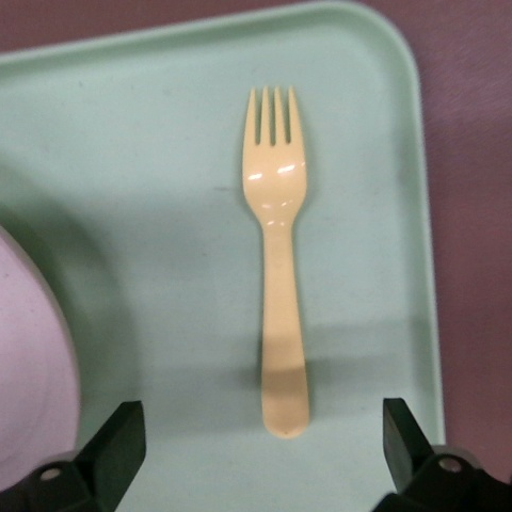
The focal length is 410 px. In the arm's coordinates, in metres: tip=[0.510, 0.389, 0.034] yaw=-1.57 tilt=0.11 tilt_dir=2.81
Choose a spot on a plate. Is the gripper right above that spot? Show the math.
Plate: pixel (13, 373)
Going straight down, the gripper lands at: (269, 377)
Gap right in the picture ≈ -0.119 m
Gap up in the picture ≈ 0.000 m
Picture right, in the arm's axes = (cos(yaw), sin(yaw)) = (cos(-1.57), sin(-1.57)) = (0.001, -1.000)
Picture up, in the arm's axes = (-sin(yaw), cos(yaw)) = (1.000, 0.001)
Move = gap right · picture right + gap up · picture up = -0.119 · (0.001, -1.000) + 0.000 · (1.000, 0.001) = (0.000, 0.119) m
New position = tip + move = (0.510, 0.389) + (0.000, 0.119) = (0.510, 0.508) m
Distance to move = √(0.000² + 0.119²) = 0.119 m
Lined up (within 0.02 m)? 0.119 ≥ 0.02, so no
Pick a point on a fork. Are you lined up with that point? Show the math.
Fork: pixel (273, 160)
Going straight down, the gripper lands at: (269, 377)
Gap right in the picture ≈ 0.005 m
Gap up in the picture ≈ 0.096 m
Picture right, in the arm's axes = (cos(yaw), sin(yaw)) = (cos(-1.57), sin(-1.57)) = (0.001, -1.000)
Picture up, in the arm's axes = (-sin(yaw), cos(yaw)) = (1.000, 0.001)
Move = gap right · picture right + gap up · picture up = 0.005 · (0.001, -1.000) + 0.096 · (1.000, 0.001) = (0.096, -0.005) m
New position = tip + move = (0.510, 0.389) + (0.096, -0.005) = (0.606, 0.384) m
Distance to move = √(0.096² + (-0.005)²) = 0.096 m
Lined up (within 0.02 m)? 0.096 ≥ 0.02, so no
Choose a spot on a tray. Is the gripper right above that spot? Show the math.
Tray: pixel (98, 146)
Going straight down, the gripper lands at: (269, 377)
Gap right in the picture ≈ -0.069 m
Gap up in the picture ≈ 0.102 m
Picture right, in the arm's axes = (cos(yaw), sin(yaw)) = (cos(-1.57), sin(-1.57)) = (0.001, -1.000)
Picture up, in the arm's axes = (-sin(yaw), cos(yaw)) = (1.000, 0.001)
Move = gap right · picture right + gap up · picture up = -0.069 · (0.001, -1.000) + 0.102 · (1.000, 0.001) = (0.102, 0.069) m
New position = tip + move = (0.510, 0.389) + (0.102, 0.069) = (0.612, 0.458) m
Distance to move = √(0.102² + 0.069²) = 0.123 m
Lined up (within 0.02 m)? 0.123 ≥ 0.02, so no
